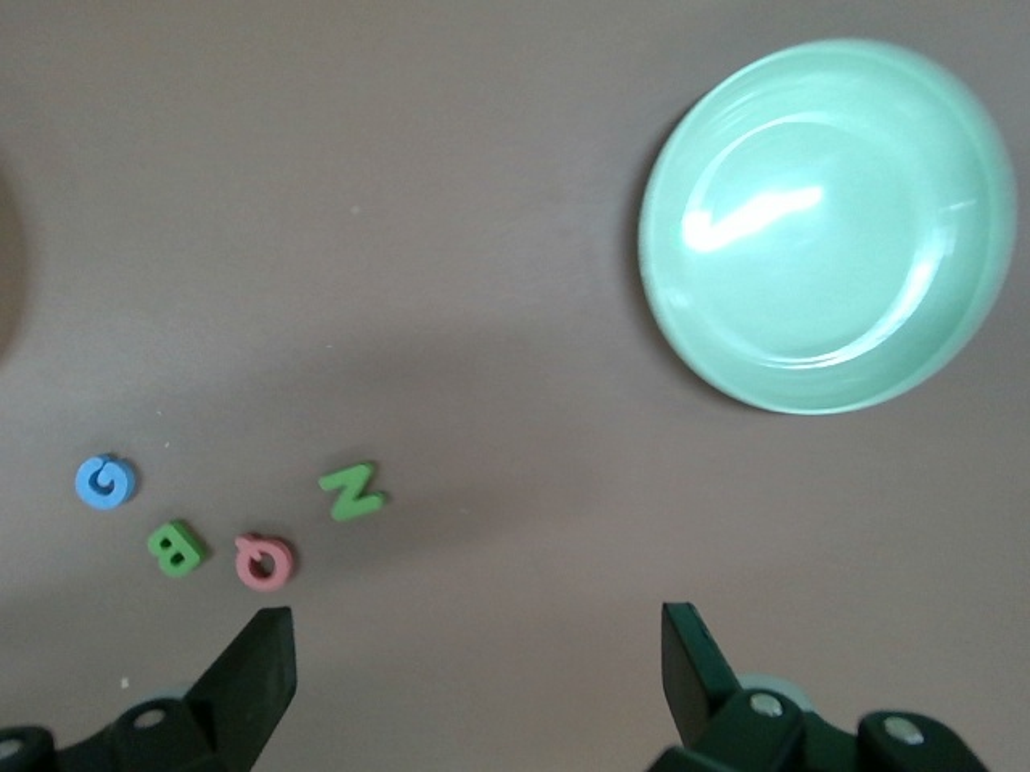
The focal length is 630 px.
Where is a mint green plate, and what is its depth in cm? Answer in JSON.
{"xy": [828, 217], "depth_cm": 35.5}
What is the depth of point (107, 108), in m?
0.353
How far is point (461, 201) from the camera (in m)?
0.360
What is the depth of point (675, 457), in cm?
38.0
